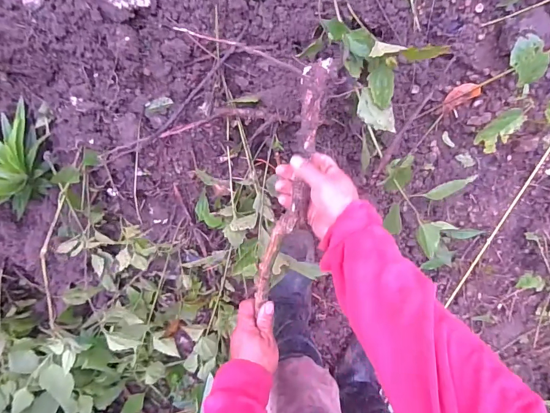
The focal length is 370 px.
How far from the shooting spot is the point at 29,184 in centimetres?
87.8

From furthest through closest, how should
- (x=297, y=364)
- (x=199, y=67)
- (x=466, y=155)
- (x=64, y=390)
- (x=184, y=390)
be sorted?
(x=184, y=390) → (x=64, y=390) → (x=466, y=155) → (x=199, y=67) → (x=297, y=364)

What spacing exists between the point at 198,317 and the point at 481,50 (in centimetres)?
93.4

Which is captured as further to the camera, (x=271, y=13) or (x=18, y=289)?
(x=18, y=289)

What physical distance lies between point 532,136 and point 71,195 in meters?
1.000

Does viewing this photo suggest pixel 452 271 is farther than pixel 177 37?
Yes

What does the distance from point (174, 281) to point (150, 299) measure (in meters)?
0.070

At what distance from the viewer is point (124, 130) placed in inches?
30.54

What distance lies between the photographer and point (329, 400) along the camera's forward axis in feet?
1.966

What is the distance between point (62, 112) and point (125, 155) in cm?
14.3

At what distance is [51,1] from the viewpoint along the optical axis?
647mm

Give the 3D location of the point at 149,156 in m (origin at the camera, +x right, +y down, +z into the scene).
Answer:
(-0.272, -0.111, 0.827)

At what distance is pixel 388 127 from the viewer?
0.563 m

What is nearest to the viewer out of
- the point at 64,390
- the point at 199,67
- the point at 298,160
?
the point at 298,160

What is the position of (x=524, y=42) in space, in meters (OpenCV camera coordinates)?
(0.384, -0.252, 0.542)

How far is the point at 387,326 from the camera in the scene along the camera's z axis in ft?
1.194

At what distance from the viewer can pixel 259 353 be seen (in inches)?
21.33

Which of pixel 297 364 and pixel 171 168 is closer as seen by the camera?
pixel 297 364

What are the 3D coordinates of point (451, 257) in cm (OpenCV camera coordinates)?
(44.7, 12.6, 93.1)

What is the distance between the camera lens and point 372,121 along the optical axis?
0.544 m

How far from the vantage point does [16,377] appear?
96.2cm

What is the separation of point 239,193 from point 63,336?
1.648 feet

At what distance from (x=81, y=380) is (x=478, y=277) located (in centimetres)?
103.9
